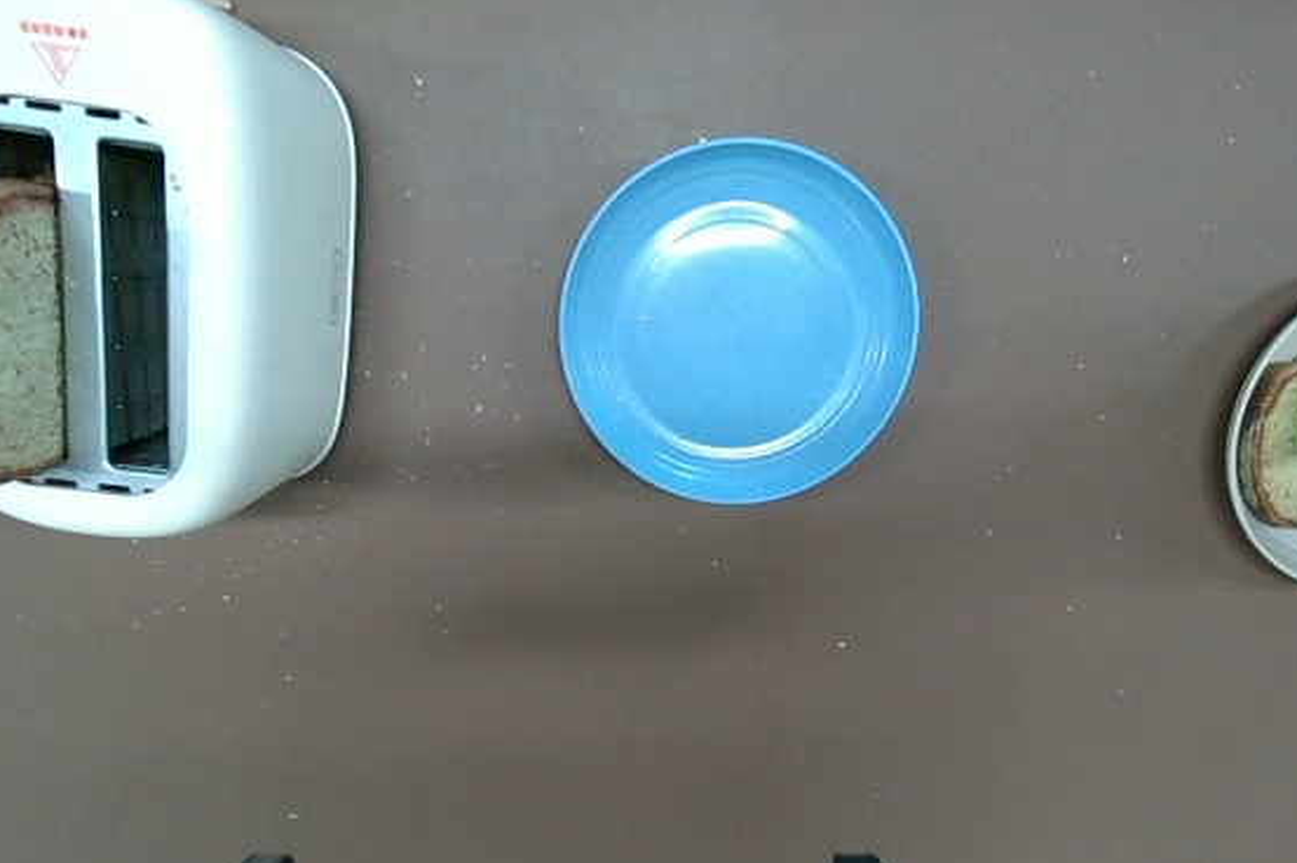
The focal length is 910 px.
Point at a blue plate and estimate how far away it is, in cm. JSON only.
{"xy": [739, 308], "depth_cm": 51.4}
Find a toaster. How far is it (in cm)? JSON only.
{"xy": [191, 139], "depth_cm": 34.2}
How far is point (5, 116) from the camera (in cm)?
34.2
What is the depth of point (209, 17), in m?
0.343
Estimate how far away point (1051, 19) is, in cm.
48.3
